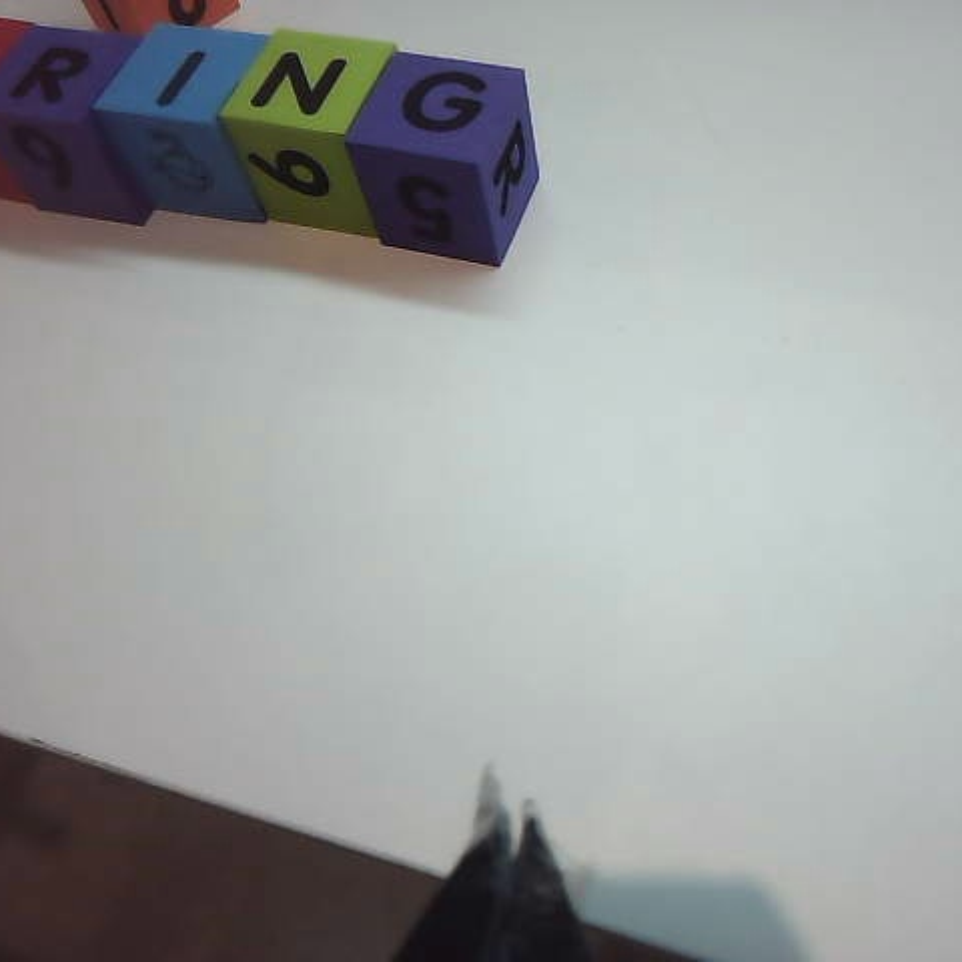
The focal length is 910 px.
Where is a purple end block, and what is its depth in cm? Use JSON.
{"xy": [439, 135], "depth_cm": 31.6}
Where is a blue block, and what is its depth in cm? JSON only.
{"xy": [159, 109], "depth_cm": 33.0}
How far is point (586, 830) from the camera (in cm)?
24.9
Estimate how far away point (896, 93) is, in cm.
38.7
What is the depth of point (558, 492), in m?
0.301
